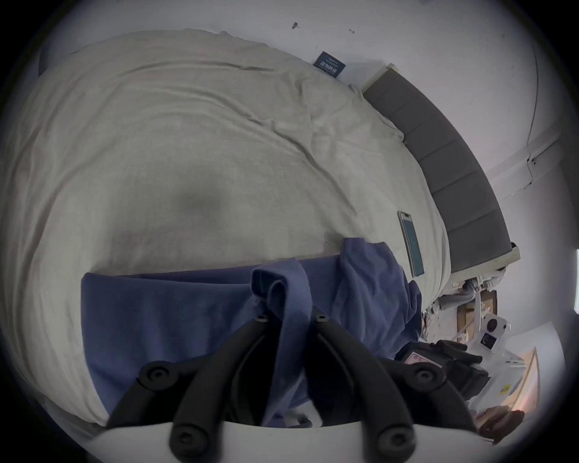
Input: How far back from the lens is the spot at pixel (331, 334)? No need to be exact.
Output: Roughly 7 centimeters.
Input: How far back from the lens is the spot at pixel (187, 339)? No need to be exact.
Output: Roughly 10 centimeters.
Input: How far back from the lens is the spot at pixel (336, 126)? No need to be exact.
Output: Roughly 34 centimeters.
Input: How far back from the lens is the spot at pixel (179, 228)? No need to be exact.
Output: Roughly 13 centimeters.
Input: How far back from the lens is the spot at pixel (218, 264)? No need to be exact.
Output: Roughly 14 centimeters.
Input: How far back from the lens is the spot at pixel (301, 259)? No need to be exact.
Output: Roughly 19 centimeters.
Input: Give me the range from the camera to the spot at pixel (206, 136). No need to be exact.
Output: Roughly 17 centimeters.
